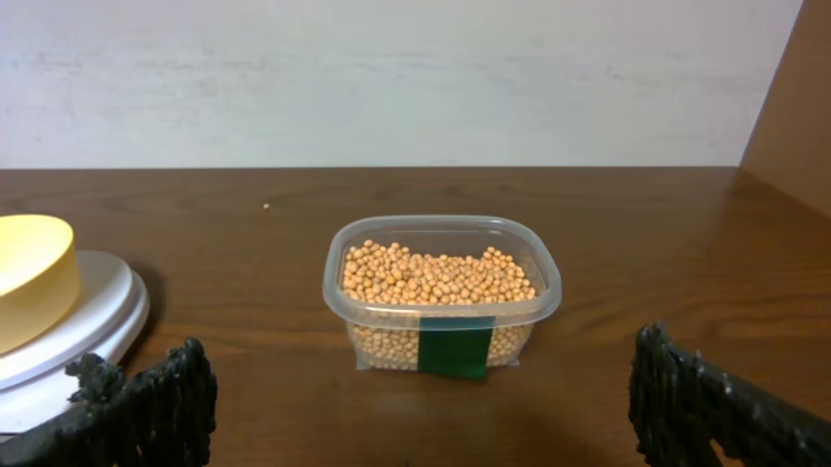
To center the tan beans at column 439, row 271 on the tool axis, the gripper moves 0.020 meters to the right and 0.089 meters down.
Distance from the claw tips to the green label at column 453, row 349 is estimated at 0.189 meters.
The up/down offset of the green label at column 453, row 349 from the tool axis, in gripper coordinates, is 0.114 meters down.
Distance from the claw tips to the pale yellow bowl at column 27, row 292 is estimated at 0.276 meters.
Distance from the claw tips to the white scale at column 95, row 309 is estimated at 0.303 meters.
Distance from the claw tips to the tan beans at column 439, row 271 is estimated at 0.225 meters.
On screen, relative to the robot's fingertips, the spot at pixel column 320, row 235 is higher.
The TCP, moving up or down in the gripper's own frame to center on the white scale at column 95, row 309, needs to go 0.103 meters down.
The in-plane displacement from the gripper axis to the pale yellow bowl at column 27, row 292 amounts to 0.230 meters to the left and 0.066 meters down.
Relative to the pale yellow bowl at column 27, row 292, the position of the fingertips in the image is lower.
